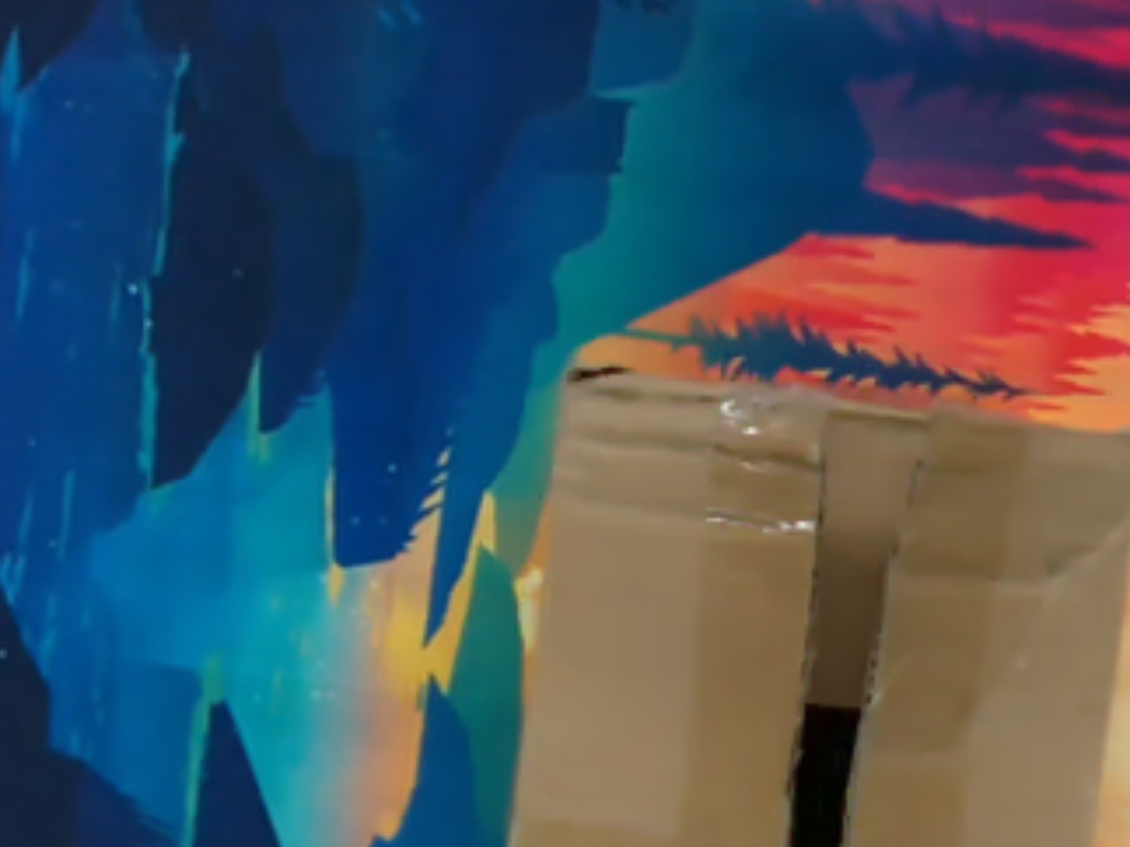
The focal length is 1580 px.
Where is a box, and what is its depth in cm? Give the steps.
Position in the image: (837, 561)
Edge pixels: (531, 689), (1100, 760)
Apparent size = sqrt((1100 - 531)**2 + (760 - 689)**2) = 573 px
Physical size ~ 10.5 cm
Depth = focal length * physical size / apparent size = 1580 * 10.5 / 573 = 29.0 cm
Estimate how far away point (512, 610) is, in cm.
43.6
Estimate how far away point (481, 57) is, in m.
0.424
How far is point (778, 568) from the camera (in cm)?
28.0
